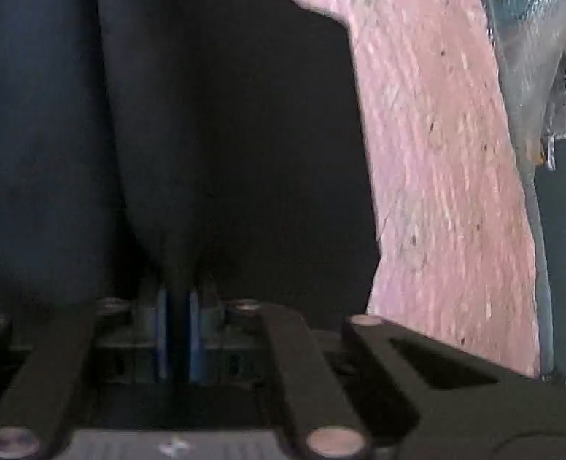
what is distance of the point at (513, 306) to the camera About 60.3 cm
Give the depth of the point at (561, 239) relative to the camera. About 158.9 cm
The point at (359, 373) is less than 10 cm from camera, true? Yes
Camera-to-point at (184, 9) range? About 19.7 cm
Distance of the point at (563, 248) relative to the point at (359, 373)? About 175.6 cm
